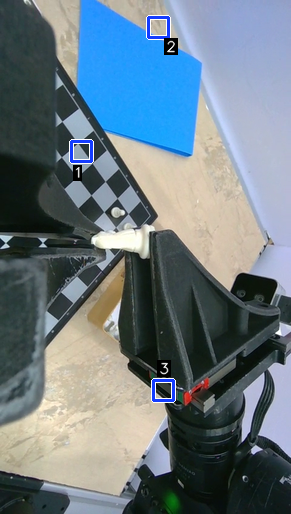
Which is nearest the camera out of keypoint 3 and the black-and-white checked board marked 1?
That's keypoint 3.
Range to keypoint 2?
41.9 centimetres from the camera.
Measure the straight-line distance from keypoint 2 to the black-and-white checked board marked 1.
Roughly 26.2 centimetres in a straight line.
